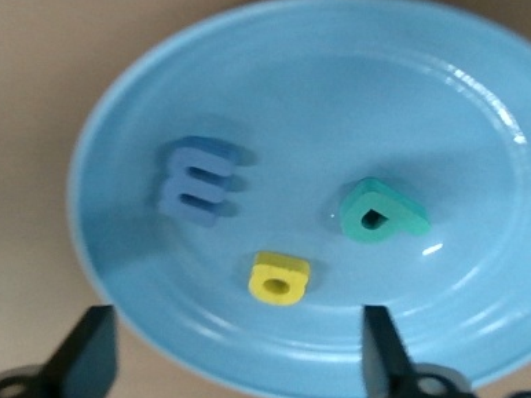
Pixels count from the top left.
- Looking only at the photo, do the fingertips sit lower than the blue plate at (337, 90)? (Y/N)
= Y
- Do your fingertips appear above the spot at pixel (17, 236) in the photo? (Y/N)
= N
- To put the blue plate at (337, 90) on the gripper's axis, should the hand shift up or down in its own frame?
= up
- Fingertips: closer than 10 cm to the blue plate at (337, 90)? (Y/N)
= Y
